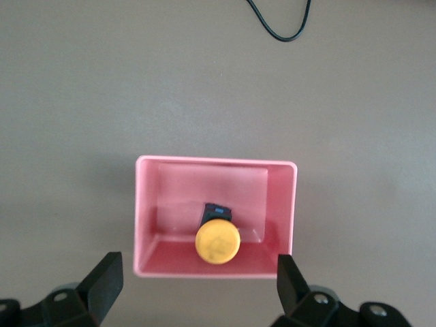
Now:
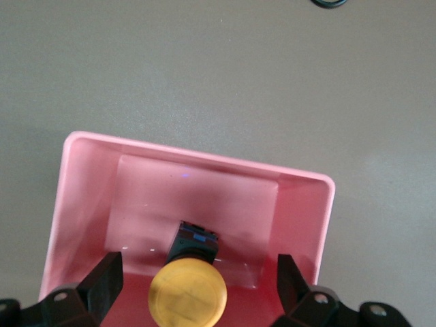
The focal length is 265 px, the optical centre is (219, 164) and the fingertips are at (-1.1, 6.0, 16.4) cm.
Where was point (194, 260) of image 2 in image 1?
[218, 220]
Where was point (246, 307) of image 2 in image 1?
[255, 252]
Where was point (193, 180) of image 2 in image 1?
[209, 175]
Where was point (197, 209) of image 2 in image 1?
[214, 193]
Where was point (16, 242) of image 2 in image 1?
[100, 229]
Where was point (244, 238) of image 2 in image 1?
[248, 209]
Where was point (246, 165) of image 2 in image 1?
[243, 162]
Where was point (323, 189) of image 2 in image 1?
[291, 171]
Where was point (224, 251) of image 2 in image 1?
[236, 218]
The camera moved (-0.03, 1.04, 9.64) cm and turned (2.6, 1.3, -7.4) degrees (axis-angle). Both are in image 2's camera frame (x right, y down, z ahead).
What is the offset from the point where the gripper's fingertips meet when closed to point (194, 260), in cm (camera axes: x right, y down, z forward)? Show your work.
Match in image 1: (218, 220)
Lens distortion: small
Corrected for the turn = (218, 220) rotated by (-2.6, -1.3, 7.4) degrees = (204, 232)
Shift in y = 232 - 260 = -28 px
Pixels from centre = 232 - 164 = 68 px
Depth = (focal length * move down - pixels from centre * move ahead) / shift = (265 * 1.04 - 68 * 9.64) / (-28) = (275.6 - 655.52) / (-28) = -379.92 / (-28) = 13.6 cm
Right of the camera = (x - centre x) * depth / focal length = (194 - 219) * 13.6 / 265 = -1.3 cm
Down from the camera = (y - centre y) * depth / focal length = (260 - 164) * 13.6 / 265 = 4.9 cm
Offset = (right, down, depth) - fingertips = (-1.3, 4.9, 13.6) - (-1.1, 6.0, 16.4) = (-0.2, -1.1, -2.8) cm
Between the fingers? maybe
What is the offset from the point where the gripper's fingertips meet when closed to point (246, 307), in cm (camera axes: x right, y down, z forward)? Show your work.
Match in image 1: (255, 252)
Lens distortion: small
Corrected for the turn = (255, 252) rotated by (-2.6, -1.3, 7.4) degrees = (237, 269)
Shift in y = 269 - 307 = -38 px
Pixels from centre = 269 - 164 = 105 px
Depth = (focal length * move down - pixels from centre * move ahead) / shift = (265 * 1.04 - 105 * 9.64) / (-38) = (275.6 - 1012.2) / (-38) = -736.6 / (-38) = 19.4 cm
Right of the camera = (x - centre x) * depth / focal length = (246 - 219) * 19.4 / 265 = 2.0 cm
Down from the camera = (y - centre y) * depth / focal length = (307 - 164) * 19.4 / 265 = 10.5 cm
Offset = (right, down, depth) - fingertips = (2.0, 10.5, 19.4) - (-1.1, 6.0, 16.4) = (3.1, 4.5, 3.0) cm
Between the fingers? no
